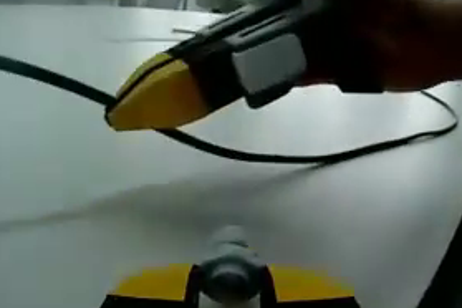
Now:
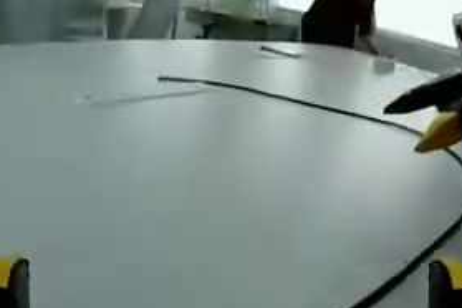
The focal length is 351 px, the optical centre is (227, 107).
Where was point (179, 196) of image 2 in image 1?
hidden
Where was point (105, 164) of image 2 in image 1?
[130, 70]
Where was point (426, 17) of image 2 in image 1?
hidden
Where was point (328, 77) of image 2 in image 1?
hidden
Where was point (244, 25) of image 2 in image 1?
hidden
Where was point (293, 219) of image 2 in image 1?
[290, 112]
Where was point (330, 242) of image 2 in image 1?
[321, 127]
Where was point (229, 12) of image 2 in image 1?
out of view
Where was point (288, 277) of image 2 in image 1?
[284, 139]
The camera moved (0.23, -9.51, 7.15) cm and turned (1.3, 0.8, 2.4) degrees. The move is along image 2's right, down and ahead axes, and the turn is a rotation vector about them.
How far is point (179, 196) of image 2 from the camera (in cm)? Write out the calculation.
Match in image 1: hidden, so can't triangulate
Depth ~ 33.1 cm
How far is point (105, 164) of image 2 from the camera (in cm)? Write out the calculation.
Match in image 1: (130, 70)
Lens distortion: too large to triangulate
Depth ~ 36.2 cm
